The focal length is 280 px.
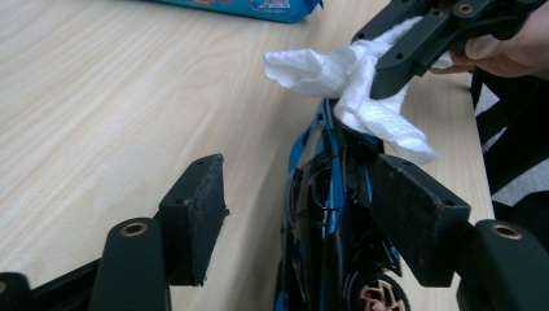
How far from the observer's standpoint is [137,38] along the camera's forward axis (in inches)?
8.41

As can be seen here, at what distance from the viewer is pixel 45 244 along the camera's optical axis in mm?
130

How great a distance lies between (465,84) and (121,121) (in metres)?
0.338

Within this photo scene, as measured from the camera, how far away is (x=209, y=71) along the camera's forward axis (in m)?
0.215

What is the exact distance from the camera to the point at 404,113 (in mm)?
252

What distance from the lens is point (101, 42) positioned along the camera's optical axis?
0.202m

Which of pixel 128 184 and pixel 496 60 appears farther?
pixel 496 60

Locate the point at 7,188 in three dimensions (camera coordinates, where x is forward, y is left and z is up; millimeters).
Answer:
(138, 132, -16)

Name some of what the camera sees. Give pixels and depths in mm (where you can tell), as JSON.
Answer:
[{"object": "car", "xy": [324, 214]}, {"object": "wipe", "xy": [337, 68], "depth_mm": 115}]

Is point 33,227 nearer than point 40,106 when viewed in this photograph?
Yes

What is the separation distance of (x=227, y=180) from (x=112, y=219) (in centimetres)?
6.4

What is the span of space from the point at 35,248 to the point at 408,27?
0.199 metres

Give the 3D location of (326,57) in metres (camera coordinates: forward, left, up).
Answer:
(0.116, -0.022, 0.040)

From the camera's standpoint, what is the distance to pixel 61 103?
0.554ft

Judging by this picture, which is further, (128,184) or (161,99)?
(161,99)

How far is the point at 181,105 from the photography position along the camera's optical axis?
0.191 metres

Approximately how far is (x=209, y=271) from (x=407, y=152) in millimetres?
109

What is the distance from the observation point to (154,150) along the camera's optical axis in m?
0.169
